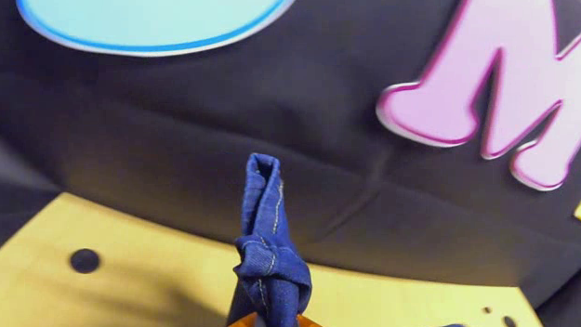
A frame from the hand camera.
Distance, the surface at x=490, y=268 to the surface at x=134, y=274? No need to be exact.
25 inches
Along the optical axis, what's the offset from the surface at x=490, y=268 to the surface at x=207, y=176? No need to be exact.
-5 inches
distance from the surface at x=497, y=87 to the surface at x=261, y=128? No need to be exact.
9 inches
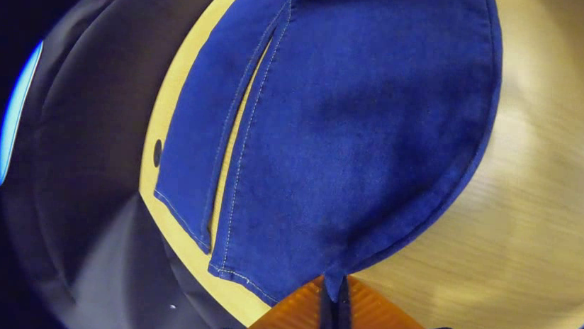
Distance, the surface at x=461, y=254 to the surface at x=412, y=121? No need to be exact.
4 inches
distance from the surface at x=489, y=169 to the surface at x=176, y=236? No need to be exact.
17 inches
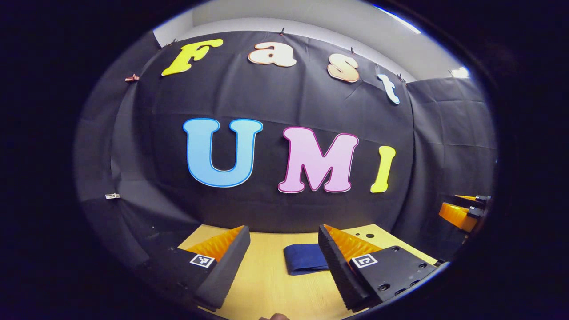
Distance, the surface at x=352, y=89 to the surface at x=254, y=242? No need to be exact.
39 inches
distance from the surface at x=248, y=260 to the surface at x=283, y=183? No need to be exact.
16 inches
